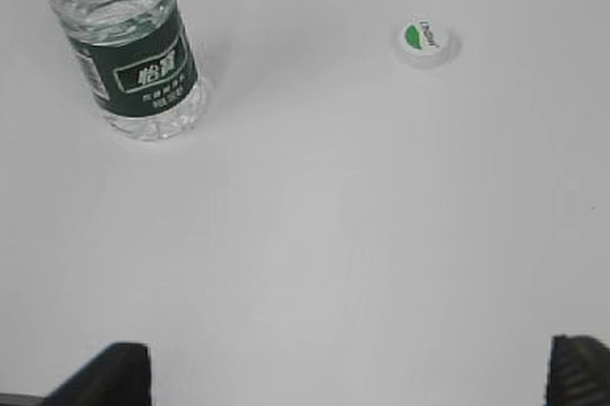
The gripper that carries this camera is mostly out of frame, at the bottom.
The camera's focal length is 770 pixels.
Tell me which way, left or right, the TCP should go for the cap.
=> Right
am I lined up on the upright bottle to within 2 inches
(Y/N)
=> N
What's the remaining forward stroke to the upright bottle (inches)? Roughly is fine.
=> 11 inches
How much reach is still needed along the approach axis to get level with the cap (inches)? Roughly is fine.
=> 14 inches
